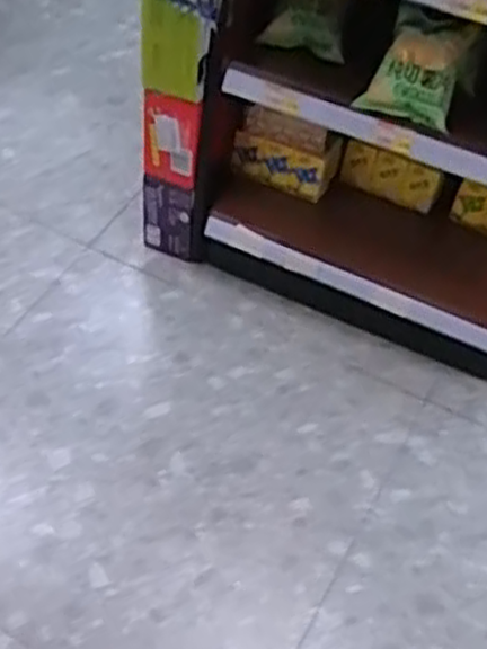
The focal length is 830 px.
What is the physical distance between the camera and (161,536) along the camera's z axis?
1.39 meters

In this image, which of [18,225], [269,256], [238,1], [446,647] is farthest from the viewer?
[18,225]

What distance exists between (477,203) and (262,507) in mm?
788

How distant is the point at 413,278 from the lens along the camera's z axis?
1.86m

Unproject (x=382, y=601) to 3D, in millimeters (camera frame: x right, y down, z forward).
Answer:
(230, 461, 1363)

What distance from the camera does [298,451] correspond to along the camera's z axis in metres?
1.53

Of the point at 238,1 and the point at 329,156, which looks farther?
the point at 329,156

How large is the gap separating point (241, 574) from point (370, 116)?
81.8 cm

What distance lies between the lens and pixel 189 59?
1.51 meters

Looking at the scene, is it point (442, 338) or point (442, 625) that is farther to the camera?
point (442, 338)

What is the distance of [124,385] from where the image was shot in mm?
1601

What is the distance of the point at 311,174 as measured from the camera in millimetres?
1773

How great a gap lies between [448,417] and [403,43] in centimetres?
68.0

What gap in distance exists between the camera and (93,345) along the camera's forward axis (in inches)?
65.49

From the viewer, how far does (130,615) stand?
130.0cm

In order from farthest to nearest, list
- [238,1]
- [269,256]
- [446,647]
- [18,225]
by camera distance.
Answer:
[18,225]
[269,256]
[238,1]
[446,647]

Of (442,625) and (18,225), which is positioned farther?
(18,225)

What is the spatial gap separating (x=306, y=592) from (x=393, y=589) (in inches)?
5.80

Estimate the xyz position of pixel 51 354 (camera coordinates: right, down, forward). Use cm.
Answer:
(-38.4, 6.1, 163.3)

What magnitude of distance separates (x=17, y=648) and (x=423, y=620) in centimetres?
65.8

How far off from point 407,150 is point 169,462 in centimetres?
69.0

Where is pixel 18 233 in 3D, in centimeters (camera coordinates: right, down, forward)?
(-50.6, -20.1, 185.8)

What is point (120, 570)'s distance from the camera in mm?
1347
